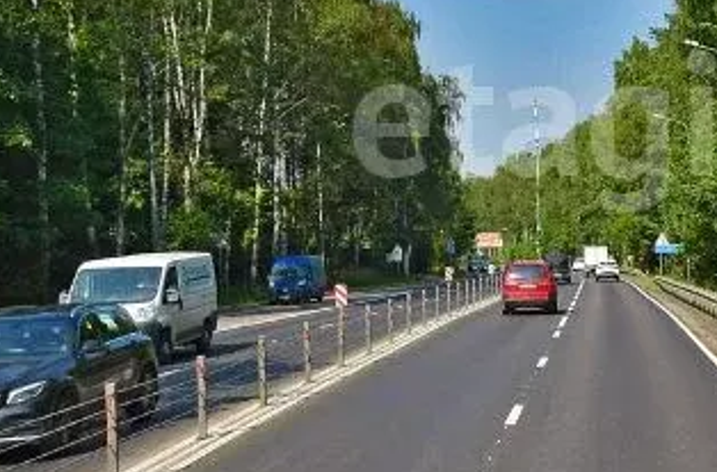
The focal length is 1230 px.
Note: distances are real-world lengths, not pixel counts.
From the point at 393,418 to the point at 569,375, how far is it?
5884mm

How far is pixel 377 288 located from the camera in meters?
74.1

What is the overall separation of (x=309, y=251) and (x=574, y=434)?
59535 mm

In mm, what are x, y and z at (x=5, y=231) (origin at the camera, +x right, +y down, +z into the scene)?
(-11132, -237, 41422)

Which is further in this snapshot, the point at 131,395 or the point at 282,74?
the point at 282,74

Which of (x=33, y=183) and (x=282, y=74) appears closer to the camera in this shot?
(x=33, y=183)

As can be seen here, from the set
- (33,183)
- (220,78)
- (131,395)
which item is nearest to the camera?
(131,395)

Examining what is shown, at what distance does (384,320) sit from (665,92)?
36.0m

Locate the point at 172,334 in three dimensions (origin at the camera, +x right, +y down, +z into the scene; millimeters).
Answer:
(-3619, 1908, 25403)

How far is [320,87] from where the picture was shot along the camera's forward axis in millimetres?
60496

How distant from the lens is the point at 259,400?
57.8ft

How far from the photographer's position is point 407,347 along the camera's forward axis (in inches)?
1083

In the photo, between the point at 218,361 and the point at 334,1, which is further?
the point at 334,1

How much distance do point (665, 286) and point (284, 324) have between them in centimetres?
3053

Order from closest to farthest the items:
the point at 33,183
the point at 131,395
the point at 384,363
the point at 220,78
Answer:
the point at 131,395
the point at 384,363
the point at 33,183
the point at 220,78

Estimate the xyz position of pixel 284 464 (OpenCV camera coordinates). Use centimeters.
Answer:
(-69, 223, 1252)

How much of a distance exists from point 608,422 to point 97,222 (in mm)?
31674

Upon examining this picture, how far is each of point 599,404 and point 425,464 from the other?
504cm

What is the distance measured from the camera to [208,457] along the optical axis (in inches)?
519

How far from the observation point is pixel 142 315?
2458 cm

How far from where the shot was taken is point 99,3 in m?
43.2

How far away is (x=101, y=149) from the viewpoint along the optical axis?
1823 inches

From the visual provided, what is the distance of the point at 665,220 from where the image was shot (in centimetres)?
6289
